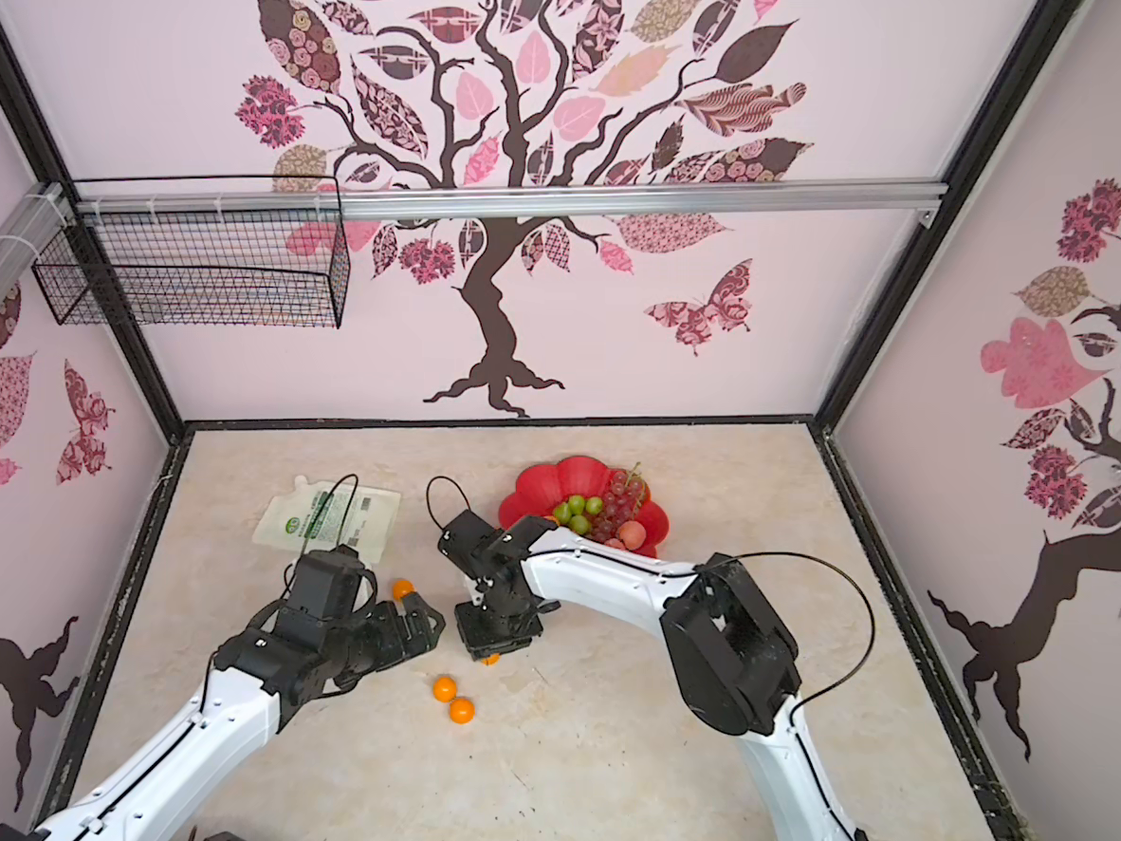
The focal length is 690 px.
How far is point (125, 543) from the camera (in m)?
1.125
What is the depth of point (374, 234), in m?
1.001
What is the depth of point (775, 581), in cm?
103.3
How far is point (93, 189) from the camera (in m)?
0.927
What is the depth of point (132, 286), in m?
1.064
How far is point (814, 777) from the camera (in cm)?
61.3
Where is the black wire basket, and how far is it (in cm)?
(176, 269), 122.1 cm
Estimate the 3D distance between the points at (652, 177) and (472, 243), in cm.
26.6
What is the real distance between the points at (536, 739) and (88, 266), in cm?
90.2
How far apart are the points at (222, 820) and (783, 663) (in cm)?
66.0
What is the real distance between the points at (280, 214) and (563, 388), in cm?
55.5
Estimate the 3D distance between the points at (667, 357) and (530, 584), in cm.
63.8
